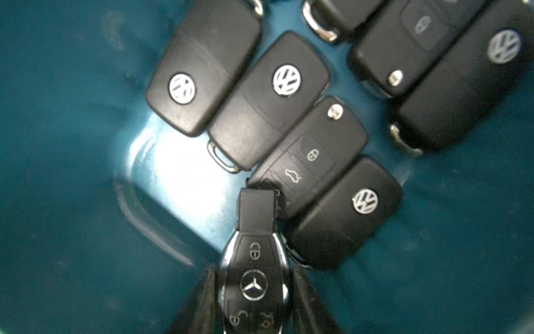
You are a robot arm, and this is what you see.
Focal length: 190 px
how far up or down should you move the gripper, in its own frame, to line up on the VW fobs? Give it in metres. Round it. 0.08 metres up
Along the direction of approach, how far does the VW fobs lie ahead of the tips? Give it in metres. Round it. 0.03 metres
